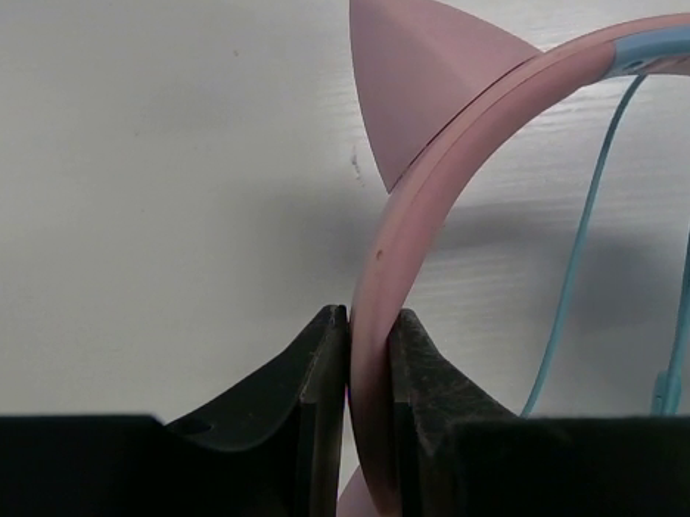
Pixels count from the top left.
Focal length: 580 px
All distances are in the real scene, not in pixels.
Prompt: Please give distance of the spot at (201, 211) from the spot at (603, 49).
Response: 6.4in.

Prompt: Which one is more distant from the lens: the spot at (590, 36) or the spot at (656, 338)?
Response: The spot at (656, 338).

Prompt: What depth would a depth sensor at the camera report for the spot at (50, 351)?
Response: 9.1in.

Prompt: What's the distance between the spot at (50, 351) and the spot at (417, 267)?
Response: 6.7in.

Prompt: From where this photo was taken, how far away is the spot at (603, 49)?
Response: 4.8in.

Prompt: Which is farther away in this picture, the spot at (417, 267) or the spot at (612, 223)?
Response: The spot at (612, 223).

Prompt: What is the distance between the camera and the spot at (201, 211)?
Response: 9.2in.

Prompt: Based on this photo, what's the distance between the spot at (590, 36) and the spot at (656, 338)?
Response: 6.2in.

